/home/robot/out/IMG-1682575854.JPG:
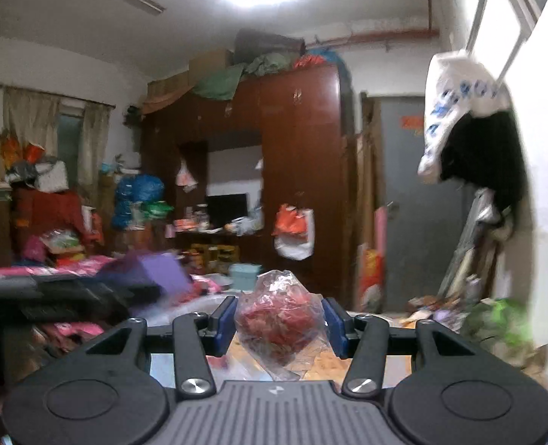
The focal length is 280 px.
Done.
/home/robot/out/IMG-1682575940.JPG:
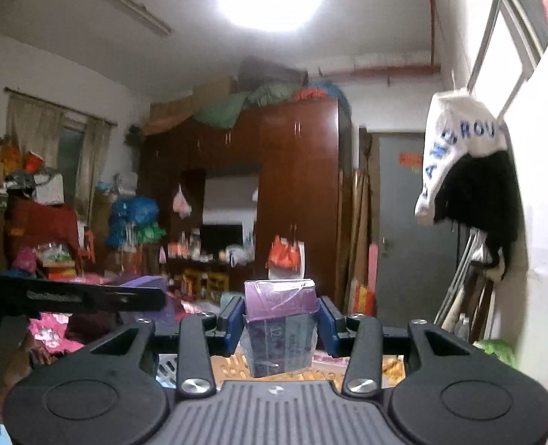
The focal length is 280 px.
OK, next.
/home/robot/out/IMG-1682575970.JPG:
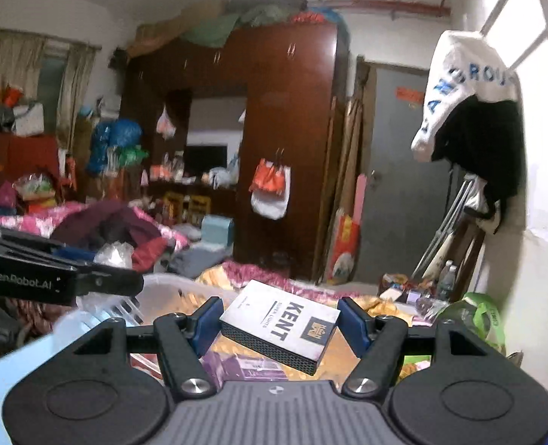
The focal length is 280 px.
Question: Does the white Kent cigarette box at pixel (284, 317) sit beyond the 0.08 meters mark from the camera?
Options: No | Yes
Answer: Yes

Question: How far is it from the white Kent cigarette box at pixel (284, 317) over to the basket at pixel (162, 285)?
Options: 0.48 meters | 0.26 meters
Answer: 0.26 meters

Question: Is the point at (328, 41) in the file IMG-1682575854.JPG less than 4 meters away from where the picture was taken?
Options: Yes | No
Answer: Yes

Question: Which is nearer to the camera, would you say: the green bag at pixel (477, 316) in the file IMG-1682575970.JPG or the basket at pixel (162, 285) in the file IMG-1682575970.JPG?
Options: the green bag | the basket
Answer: the basket

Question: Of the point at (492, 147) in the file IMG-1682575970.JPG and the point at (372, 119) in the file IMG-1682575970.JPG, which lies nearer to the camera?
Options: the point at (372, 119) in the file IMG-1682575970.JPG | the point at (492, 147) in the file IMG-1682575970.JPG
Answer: the point at (492, 147) in the file IMG-1682575970.JPG

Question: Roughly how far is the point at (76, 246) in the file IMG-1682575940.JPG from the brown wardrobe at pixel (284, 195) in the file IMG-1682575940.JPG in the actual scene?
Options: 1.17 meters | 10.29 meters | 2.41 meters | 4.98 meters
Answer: 2.41 meters

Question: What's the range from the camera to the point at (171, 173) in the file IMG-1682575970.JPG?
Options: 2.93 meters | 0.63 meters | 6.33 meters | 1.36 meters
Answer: 2.93 meters

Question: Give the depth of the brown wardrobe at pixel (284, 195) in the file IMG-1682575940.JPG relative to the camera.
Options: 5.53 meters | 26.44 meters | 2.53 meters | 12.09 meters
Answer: 2.53 meters

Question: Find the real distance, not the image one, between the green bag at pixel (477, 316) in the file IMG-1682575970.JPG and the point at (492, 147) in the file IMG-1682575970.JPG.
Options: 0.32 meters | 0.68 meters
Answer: 0.68 meters

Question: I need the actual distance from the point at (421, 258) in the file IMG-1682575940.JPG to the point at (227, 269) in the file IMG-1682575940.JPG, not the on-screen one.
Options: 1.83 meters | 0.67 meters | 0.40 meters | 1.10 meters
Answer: 1.83 meters

